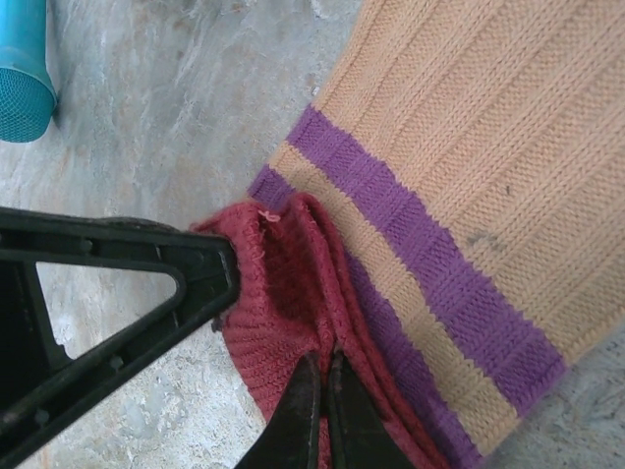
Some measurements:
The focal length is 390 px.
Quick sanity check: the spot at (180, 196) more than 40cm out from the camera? no
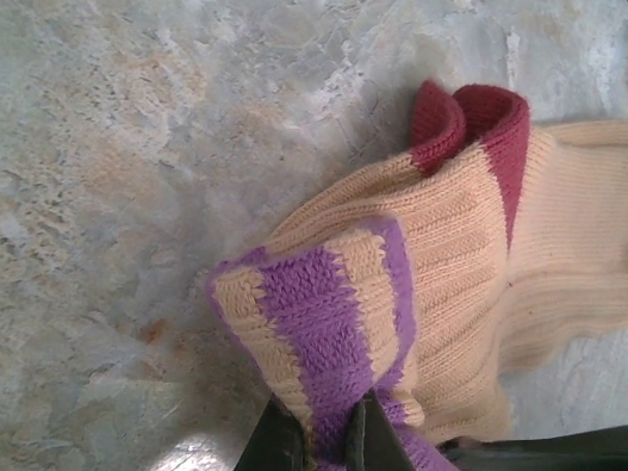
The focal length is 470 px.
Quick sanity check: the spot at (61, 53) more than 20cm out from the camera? no
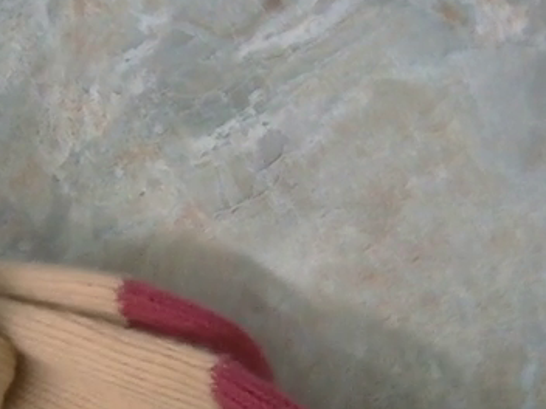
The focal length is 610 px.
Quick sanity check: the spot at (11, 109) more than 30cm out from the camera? no
